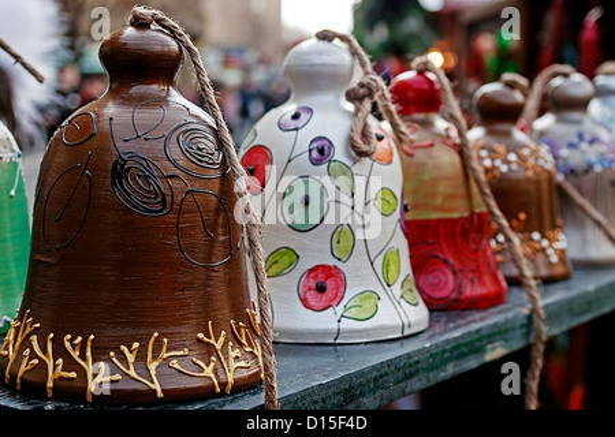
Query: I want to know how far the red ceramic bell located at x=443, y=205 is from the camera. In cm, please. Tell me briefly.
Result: It's about 56.0 cm away.
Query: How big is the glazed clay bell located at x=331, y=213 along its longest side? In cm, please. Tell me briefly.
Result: Estimated 12.6 cm.
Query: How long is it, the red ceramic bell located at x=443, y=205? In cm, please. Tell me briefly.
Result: Probably 11.4 cm.
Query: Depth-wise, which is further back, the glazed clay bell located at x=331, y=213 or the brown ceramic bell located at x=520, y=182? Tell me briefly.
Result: That would be the brown ceramic bell.
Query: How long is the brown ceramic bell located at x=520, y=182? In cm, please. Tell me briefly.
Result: Probably 10.8 cm.
